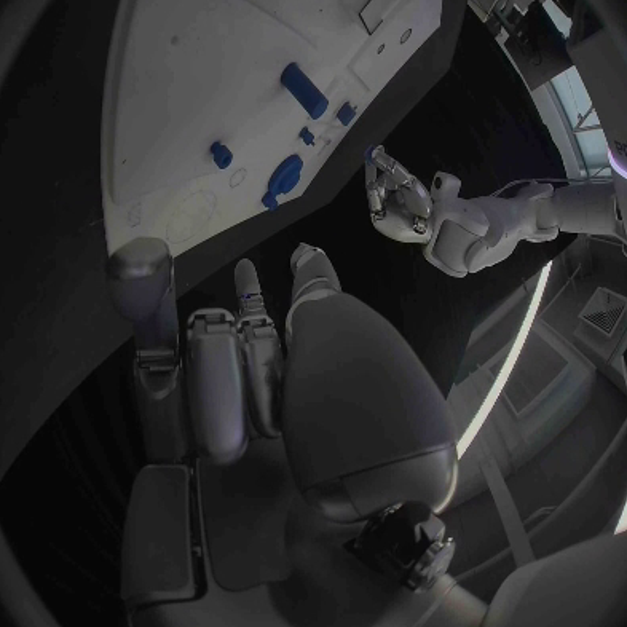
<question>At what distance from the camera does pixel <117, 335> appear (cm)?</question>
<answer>22.9</answer>
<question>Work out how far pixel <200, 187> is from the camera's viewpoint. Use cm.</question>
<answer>17.8</answer>
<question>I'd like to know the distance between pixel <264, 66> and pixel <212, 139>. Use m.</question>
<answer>0.057</answer>
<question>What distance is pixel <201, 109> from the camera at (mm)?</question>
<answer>99</answer>
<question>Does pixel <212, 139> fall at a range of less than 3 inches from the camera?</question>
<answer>No</answer>
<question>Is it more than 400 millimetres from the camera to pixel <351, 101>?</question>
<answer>No</answer>
